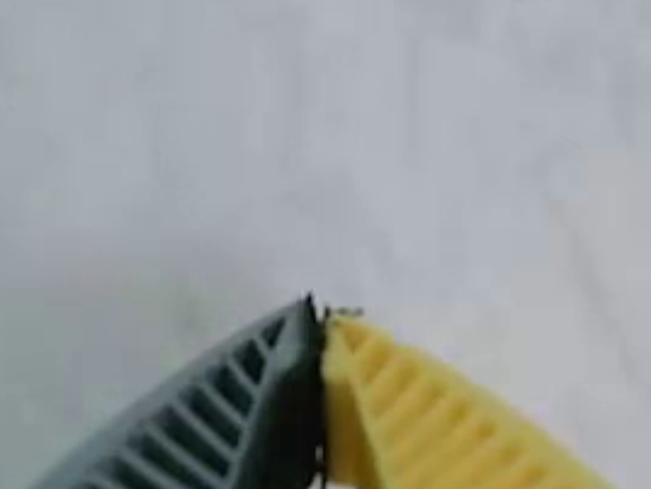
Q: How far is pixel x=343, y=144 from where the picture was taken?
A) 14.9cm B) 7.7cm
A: A
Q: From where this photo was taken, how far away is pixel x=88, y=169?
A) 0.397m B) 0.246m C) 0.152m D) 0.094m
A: C
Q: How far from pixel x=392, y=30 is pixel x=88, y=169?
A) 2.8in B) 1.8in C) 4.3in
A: B
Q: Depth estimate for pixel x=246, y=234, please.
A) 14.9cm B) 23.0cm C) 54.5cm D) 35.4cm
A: A
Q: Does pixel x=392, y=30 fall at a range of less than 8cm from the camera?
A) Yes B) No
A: B
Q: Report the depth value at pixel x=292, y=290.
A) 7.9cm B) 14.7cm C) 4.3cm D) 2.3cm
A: B
